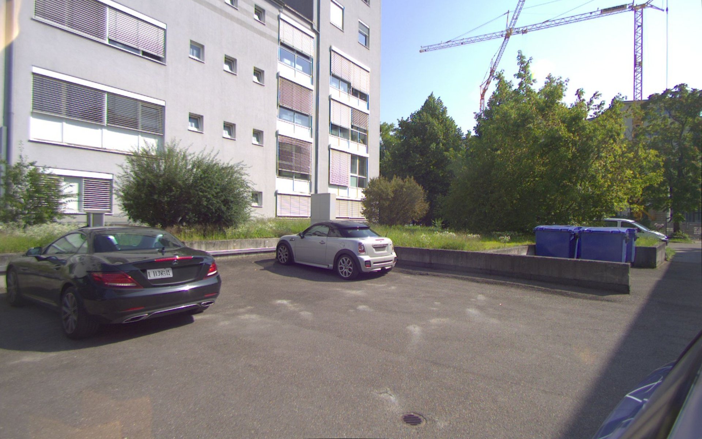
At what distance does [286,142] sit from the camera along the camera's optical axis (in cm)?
2333

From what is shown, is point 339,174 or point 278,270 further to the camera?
point 339,174

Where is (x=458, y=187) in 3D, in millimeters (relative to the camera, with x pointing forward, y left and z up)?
(18612, -5740, 1353)

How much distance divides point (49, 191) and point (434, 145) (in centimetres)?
2820

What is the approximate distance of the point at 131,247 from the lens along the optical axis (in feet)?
15.3

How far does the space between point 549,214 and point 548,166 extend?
2493 mm

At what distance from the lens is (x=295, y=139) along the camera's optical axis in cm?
2295

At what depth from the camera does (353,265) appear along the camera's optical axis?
8.73 m

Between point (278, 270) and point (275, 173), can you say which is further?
point (275, 173)

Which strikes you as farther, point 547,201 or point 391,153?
point 391,153

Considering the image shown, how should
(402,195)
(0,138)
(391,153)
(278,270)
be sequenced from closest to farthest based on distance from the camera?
(278,270)
(0,138)
(402,195)
(391,153)

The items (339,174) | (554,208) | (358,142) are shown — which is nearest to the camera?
(554,208)

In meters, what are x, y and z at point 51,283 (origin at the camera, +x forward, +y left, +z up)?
(4.85, 3.94, -0.87)

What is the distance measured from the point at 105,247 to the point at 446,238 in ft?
28.2

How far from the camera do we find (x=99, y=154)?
1298 centimetres

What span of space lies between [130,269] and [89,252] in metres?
0.84

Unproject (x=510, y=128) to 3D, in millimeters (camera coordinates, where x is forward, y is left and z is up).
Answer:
(16581, -7522, 3820)

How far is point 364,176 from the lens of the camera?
87.2 ft

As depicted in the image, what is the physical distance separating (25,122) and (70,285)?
10.2 metres

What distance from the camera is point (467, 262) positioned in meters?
9.39

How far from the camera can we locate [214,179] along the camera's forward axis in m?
10.7

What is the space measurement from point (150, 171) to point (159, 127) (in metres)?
4.77

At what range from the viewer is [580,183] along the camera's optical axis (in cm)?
1646
